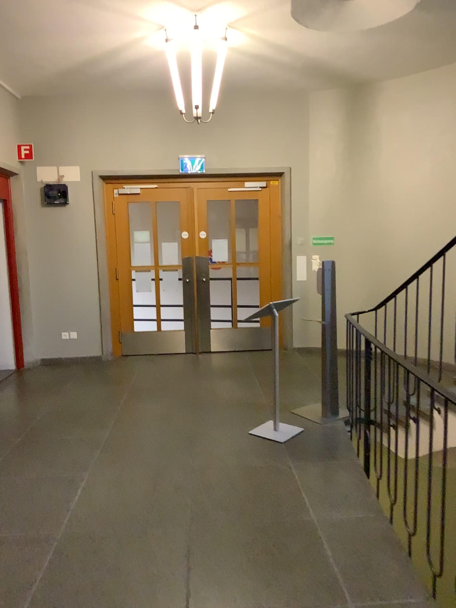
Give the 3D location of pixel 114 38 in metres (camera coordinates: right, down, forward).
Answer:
(-0.98, -2.25, 4.37)

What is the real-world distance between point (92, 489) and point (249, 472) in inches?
39.6

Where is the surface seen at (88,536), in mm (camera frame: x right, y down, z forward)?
(-727, 1251, 2629)

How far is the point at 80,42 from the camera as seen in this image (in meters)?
4.45

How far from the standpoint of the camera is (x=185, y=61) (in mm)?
4344

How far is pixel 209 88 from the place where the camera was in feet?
14.3

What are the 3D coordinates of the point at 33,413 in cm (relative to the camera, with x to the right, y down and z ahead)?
(-176, 105, 456)

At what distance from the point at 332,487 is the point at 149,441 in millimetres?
1458

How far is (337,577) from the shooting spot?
228cm

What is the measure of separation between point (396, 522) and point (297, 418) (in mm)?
1696

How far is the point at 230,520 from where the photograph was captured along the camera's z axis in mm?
2766

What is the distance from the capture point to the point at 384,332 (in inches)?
157

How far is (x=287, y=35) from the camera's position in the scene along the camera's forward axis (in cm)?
439

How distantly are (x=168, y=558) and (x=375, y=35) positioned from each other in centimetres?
435

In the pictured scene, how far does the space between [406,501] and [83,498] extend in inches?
73.0

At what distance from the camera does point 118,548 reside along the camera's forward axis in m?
2.52

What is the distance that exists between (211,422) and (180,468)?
33.5 inches

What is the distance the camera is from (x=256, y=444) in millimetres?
3789
